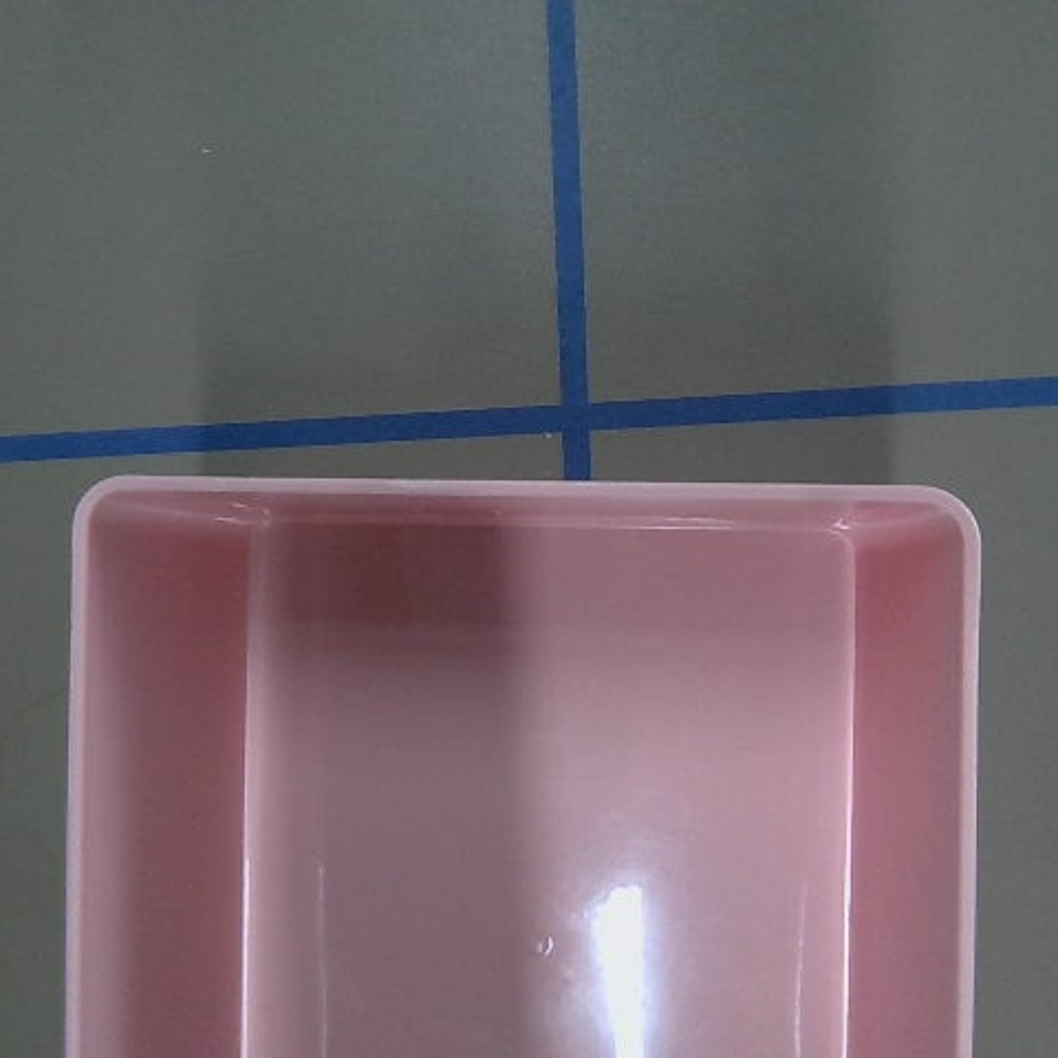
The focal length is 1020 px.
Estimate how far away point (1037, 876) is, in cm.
35.9
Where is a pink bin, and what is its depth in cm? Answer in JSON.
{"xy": [455, 770], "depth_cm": 37.7}
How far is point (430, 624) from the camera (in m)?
0.378
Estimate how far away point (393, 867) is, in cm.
37.9
